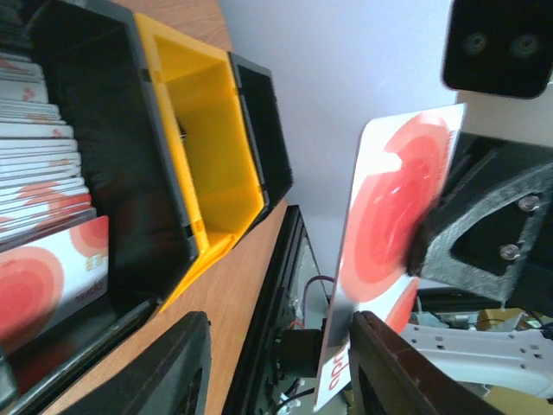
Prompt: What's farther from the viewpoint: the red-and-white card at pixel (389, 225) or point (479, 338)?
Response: point (479, 338)

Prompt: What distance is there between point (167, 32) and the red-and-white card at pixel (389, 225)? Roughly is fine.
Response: 19 cm

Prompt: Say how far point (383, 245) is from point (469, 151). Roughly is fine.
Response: 8 cm

